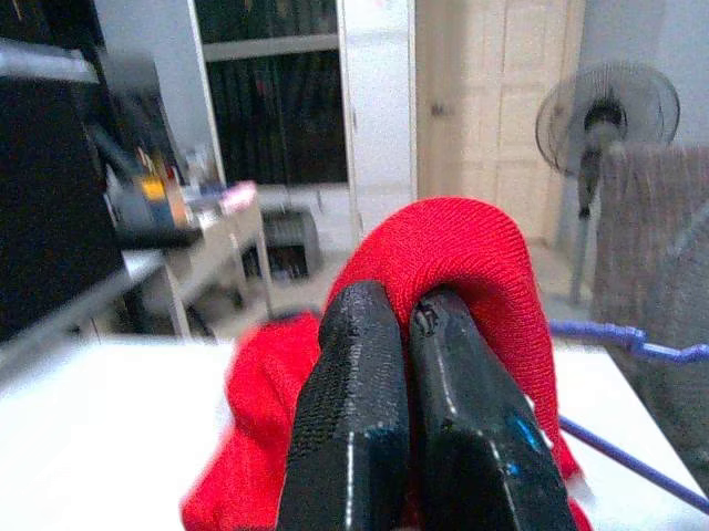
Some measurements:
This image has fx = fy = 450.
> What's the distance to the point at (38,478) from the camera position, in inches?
approximately 16.0 in
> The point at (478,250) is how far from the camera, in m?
approximately 0.091 m
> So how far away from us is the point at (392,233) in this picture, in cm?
approximately 9.9 cm
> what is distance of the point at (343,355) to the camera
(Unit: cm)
approximately 6.6 cm
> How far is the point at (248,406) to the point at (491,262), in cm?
approximately 39.8 cm
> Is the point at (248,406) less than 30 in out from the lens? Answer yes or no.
yes
